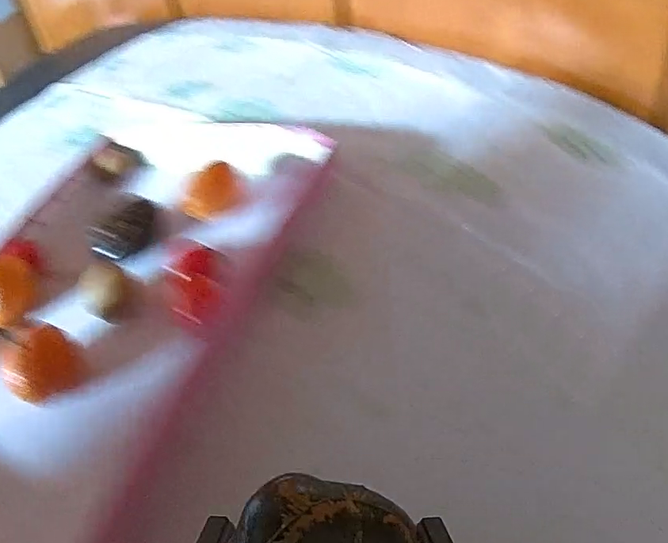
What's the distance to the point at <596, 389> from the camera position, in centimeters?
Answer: 19.4
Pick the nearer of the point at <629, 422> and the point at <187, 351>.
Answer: point at <629, 422>
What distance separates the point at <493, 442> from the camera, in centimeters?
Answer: 18.1
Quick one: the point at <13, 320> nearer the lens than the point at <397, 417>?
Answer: No
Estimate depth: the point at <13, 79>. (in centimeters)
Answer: 73.0
